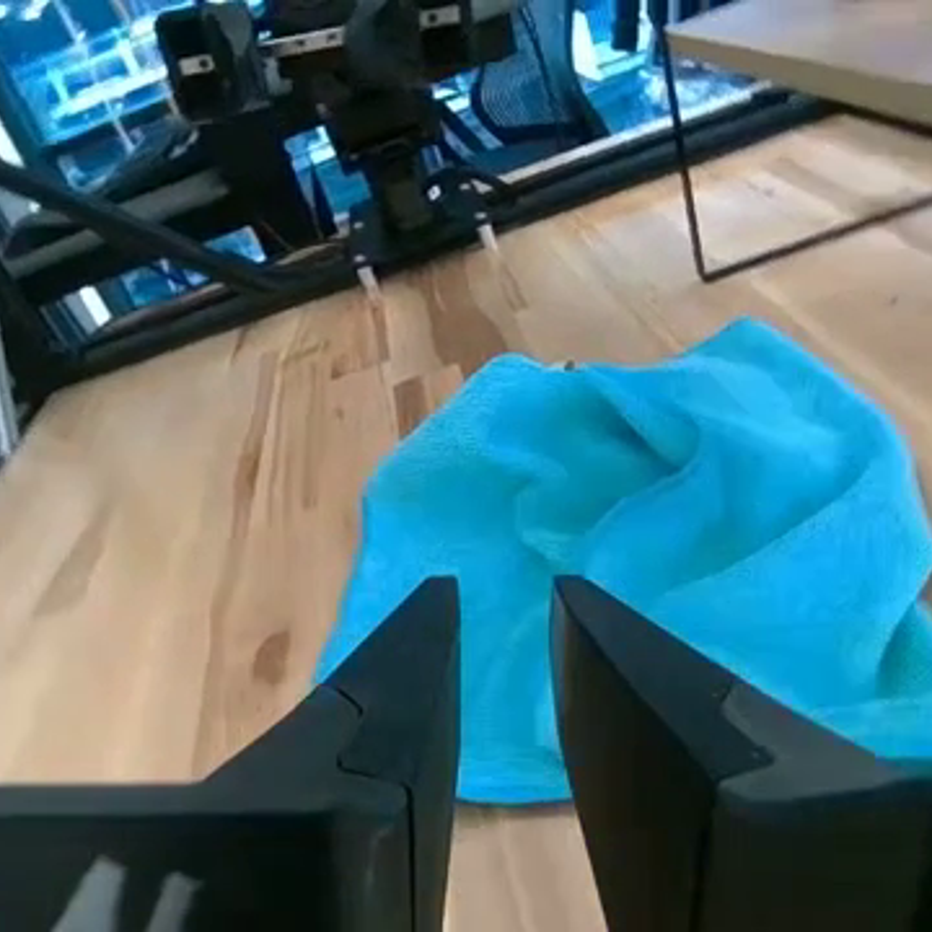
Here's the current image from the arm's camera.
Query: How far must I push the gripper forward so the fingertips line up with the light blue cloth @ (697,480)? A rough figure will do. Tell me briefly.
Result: The approach depth from the fingertips to the light blue cloth @ (697,480) is about 18 cm.
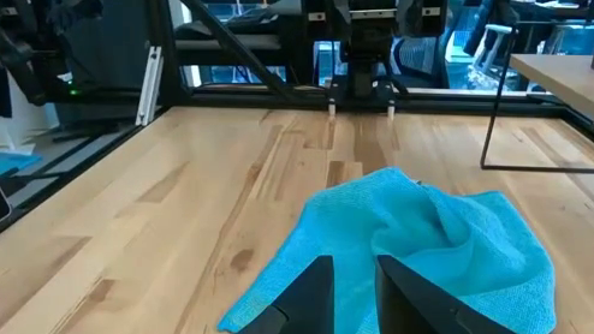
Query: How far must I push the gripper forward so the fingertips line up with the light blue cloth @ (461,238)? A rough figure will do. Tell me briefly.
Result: The approach depth from the fingertips to the light blue cloth @ (461,238) is about 19 cm.
